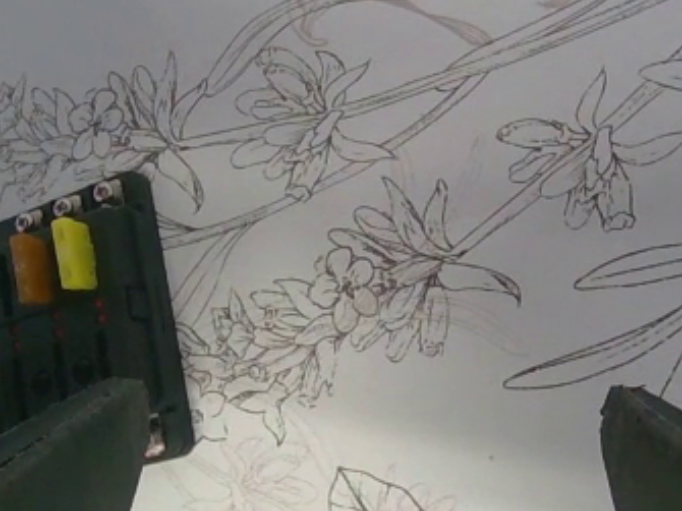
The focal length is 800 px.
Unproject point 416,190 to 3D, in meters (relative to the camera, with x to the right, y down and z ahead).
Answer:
(0.020, -0.017, 0.211)

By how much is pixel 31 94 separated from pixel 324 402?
14.5cm

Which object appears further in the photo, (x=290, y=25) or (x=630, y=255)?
(x=290, y=25)

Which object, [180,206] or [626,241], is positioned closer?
[626,241]

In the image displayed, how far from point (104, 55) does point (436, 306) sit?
13.7cm

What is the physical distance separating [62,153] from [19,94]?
2.9 cm

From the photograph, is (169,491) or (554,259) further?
(169,491)

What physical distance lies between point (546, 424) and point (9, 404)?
0.492 ft

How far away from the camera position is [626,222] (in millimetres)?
188

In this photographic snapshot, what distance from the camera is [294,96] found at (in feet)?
0.755

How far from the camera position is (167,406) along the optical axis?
0.732ft

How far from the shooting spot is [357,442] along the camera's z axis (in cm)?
20.7

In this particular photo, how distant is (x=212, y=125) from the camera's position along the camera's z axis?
0.787 feet

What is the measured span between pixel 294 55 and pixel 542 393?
117 mm

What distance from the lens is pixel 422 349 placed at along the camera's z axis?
0.667ft

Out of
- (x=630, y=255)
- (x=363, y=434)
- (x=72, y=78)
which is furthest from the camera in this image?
(x=72, y=78)

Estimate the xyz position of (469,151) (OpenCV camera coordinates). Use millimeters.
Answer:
(33, -26, 206)

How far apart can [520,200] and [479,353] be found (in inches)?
1.55

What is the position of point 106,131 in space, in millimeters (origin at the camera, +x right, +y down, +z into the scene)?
(-72, -38, 255)

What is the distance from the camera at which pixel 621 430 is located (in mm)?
136

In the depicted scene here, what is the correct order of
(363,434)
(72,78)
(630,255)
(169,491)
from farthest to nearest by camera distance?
(72,78) → (169,491) → (363,434) → (630,255)

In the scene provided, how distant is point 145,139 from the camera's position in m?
0.249

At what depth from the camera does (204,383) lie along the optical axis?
0.748 ft
